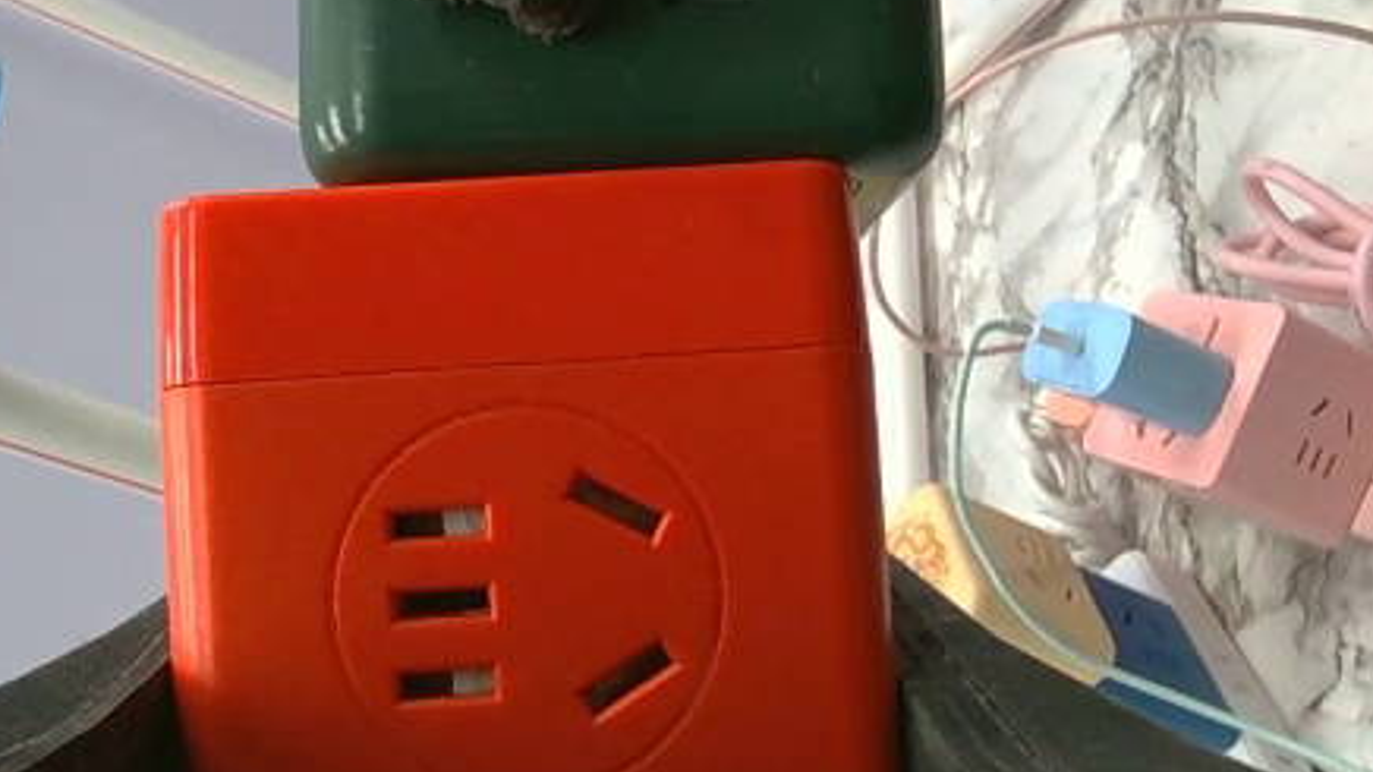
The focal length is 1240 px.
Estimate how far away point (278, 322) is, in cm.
9.9
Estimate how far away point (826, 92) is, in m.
0.10
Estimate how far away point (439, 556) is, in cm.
9.9
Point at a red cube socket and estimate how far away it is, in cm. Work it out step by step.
Location: (530, 600)
Edges: (170, 563), (878, 520)
Size in the image = √((878 − 170)² + (563 − 520)²) = 709 px
Real size ≈ 5.8 cm
Distance = focal length × real size ÷ size in the image = 1240 × 5.8 ÷ 709 = 10.1 cm
